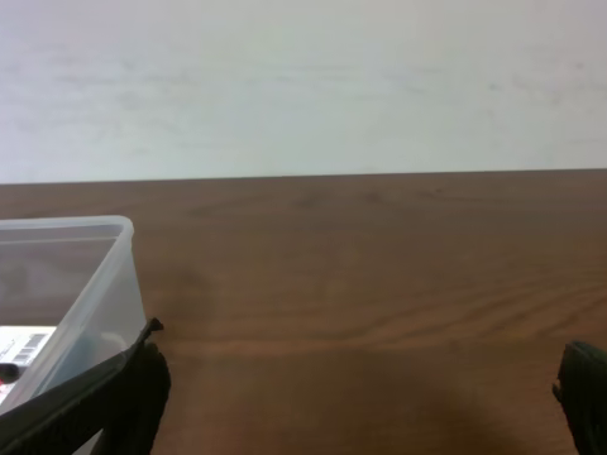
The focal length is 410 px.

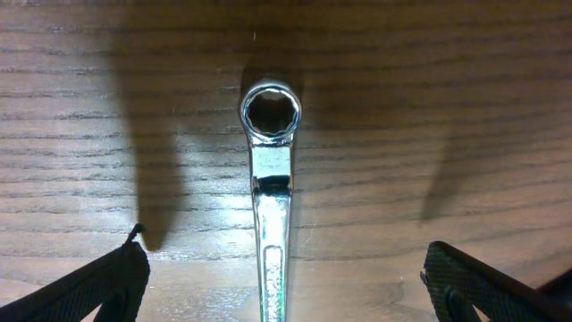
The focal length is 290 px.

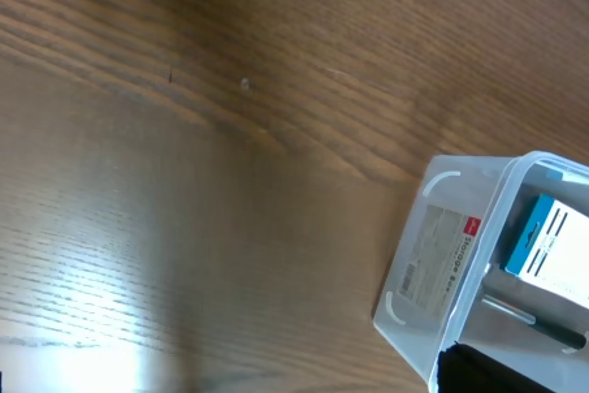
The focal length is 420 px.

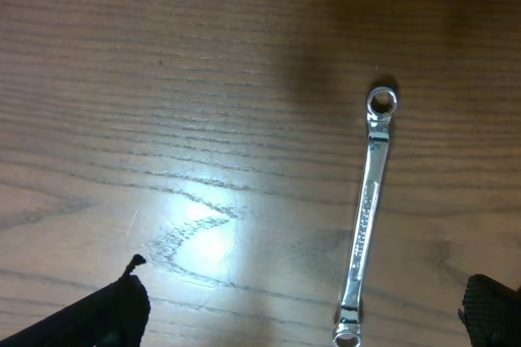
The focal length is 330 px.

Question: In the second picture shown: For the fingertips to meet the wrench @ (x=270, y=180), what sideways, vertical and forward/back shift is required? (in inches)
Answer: You'd move 0.1 inches to the left, 1.3 inches up and 0.2 inches back.

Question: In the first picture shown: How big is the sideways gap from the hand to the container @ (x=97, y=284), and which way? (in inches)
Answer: 6.0 inches to the left, roughly.

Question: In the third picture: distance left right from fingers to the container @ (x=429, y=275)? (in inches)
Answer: Best guess: 5.9 inches to the right.

